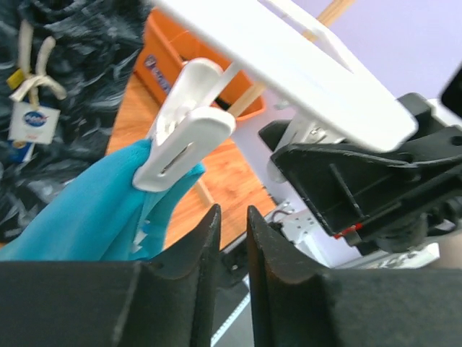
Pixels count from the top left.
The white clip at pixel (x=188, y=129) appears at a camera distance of 0.08 m.
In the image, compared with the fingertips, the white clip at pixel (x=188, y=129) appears higher.
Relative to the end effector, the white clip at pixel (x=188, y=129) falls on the left.
